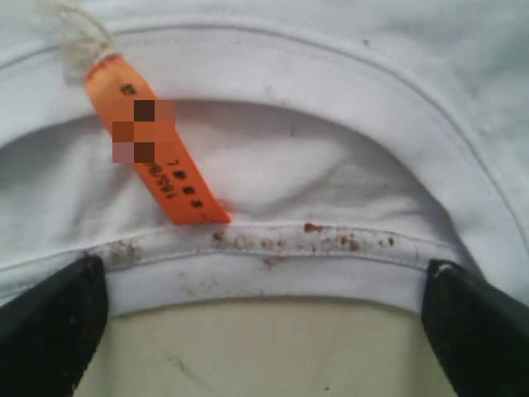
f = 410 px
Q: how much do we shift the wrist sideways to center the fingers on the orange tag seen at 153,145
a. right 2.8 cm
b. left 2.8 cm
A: b
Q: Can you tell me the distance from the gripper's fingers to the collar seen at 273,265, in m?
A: 0.007 m.
